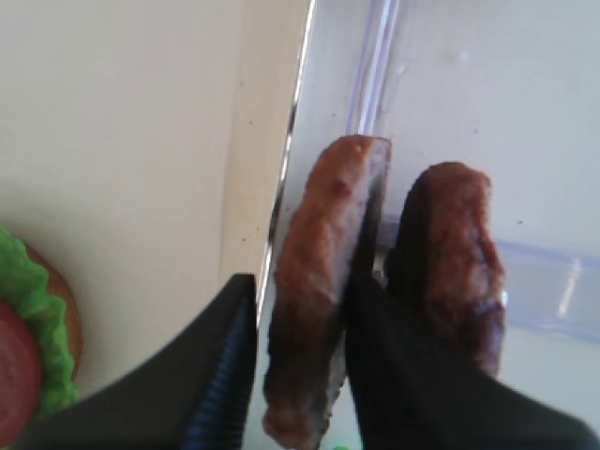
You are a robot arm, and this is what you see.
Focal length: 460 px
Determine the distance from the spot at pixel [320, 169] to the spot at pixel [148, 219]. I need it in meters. 0.110
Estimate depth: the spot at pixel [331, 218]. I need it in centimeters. 10.3
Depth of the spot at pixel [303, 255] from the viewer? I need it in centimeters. 10.1
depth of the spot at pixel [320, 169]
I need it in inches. 4.5
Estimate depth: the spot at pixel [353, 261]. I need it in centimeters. 11.3
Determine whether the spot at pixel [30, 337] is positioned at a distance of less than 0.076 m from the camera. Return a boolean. False
